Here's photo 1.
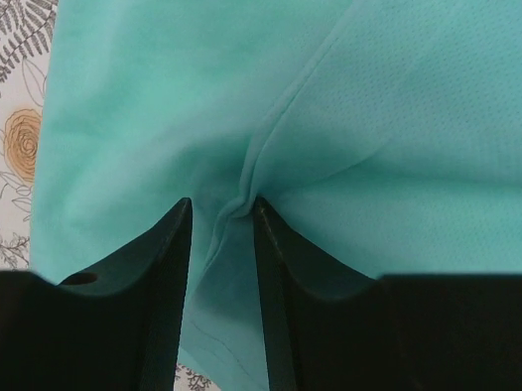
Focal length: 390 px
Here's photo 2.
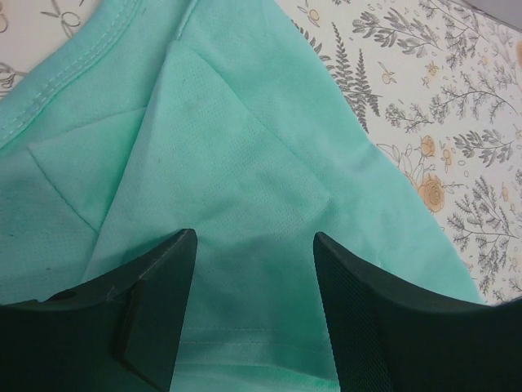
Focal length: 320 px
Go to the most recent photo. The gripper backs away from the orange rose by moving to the left.
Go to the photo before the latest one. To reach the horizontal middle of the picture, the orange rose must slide right.
